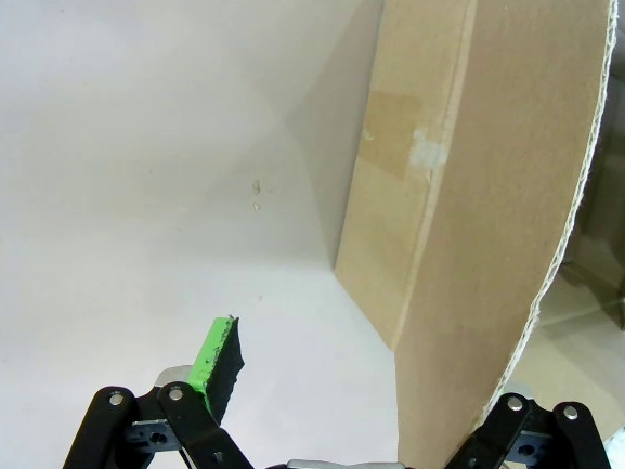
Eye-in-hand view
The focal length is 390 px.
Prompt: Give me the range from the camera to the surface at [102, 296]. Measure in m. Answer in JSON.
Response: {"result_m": 0.266}

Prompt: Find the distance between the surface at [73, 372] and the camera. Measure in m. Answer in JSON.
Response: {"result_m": 0.280}

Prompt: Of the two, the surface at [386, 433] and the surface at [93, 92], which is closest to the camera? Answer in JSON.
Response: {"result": "surface at [93, 92]"}

